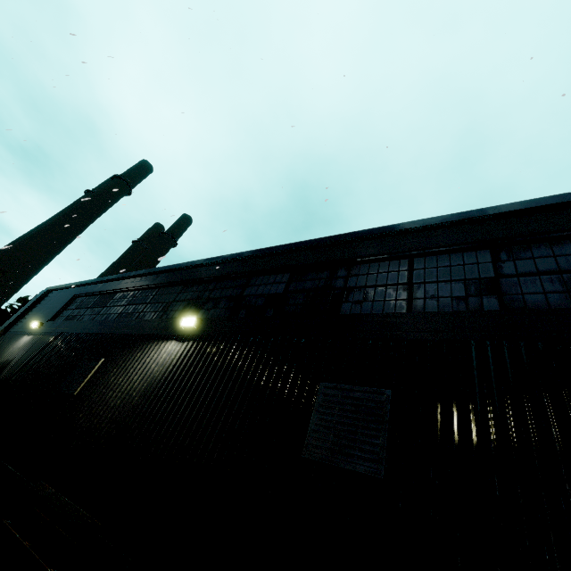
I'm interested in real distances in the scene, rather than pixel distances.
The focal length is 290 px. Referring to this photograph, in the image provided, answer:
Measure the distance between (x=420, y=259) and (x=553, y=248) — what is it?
6.00ft

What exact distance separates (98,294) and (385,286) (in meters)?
11.5

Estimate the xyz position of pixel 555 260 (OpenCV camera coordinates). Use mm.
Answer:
(3918, -356, 4145)

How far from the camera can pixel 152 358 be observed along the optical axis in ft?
21.7

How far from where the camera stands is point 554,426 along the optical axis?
2805 mm

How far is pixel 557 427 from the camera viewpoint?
2.79m

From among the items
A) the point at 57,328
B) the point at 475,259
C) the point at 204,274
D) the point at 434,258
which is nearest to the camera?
the point at 475,259

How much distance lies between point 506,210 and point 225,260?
654 centimetres

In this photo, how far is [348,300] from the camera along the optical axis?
212 inches

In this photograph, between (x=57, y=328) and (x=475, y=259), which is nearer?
(x=475, y=259)

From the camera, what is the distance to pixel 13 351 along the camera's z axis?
1097cm

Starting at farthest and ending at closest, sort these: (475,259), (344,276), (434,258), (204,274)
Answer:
(204,274) > (344,276) > (434,258) > (475,259)

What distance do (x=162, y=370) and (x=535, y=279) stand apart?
6812mm

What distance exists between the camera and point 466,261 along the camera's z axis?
482 centimetres

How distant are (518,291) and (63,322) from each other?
1360cm

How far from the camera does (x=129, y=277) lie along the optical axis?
1101 cm

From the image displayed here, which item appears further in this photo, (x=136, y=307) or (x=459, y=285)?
(x=136, y=307)

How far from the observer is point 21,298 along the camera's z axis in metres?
42.4

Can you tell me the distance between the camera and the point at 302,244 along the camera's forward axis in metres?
6.95

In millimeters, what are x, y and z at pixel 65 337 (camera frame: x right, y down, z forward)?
(-7486, 1777, 9719)

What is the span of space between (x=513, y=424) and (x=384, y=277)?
2.97 m

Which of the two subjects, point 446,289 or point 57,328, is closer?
point 446,289

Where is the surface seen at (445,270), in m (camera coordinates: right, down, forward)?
(2.74, -0.25, 4.88)
